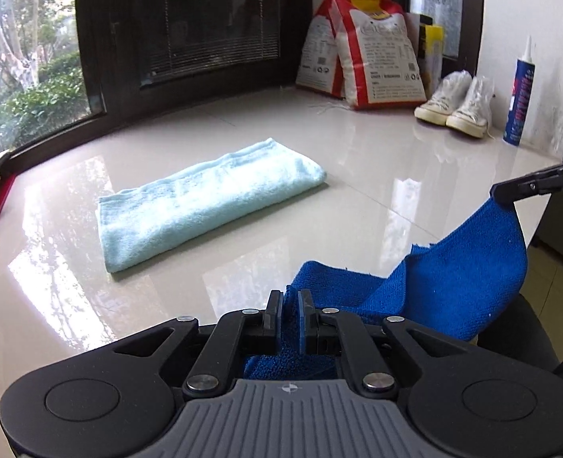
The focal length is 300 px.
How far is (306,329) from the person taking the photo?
0.10 meters

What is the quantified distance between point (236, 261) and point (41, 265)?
28.0 centimetres

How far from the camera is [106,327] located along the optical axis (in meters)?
0.24

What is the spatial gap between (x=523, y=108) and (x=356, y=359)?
2.480 feet

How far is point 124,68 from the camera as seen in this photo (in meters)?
0.65

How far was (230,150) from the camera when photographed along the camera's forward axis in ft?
1.78

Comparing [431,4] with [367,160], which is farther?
[431,4]

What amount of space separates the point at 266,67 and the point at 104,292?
896mm

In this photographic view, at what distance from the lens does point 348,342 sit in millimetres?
83

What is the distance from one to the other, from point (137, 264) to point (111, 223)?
71 mm

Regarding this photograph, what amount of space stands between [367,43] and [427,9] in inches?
15.17

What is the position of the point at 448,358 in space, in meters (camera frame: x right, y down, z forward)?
(0.043, 0.034, 0.064)

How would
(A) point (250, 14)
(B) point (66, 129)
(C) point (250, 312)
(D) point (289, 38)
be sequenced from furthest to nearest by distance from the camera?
(D) point (289, 38) > (A) point (250, 14) > (B) point (66, 129) > (C) point (250, 312)

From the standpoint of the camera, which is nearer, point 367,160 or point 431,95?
point 367,160

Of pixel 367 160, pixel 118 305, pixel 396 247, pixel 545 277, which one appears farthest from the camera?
pixel 545 277

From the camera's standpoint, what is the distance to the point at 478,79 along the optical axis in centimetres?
57.3

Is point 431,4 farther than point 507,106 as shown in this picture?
Yes

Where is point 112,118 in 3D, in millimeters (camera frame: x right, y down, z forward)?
(-482, -309, 709)

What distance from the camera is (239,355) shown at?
0.08 meters

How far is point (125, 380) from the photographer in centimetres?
5.6

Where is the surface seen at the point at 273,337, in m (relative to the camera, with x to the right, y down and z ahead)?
(-0.003, 0.037, 0.097)

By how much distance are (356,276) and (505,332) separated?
337 mm

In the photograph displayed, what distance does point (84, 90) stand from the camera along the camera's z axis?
650 millimetres
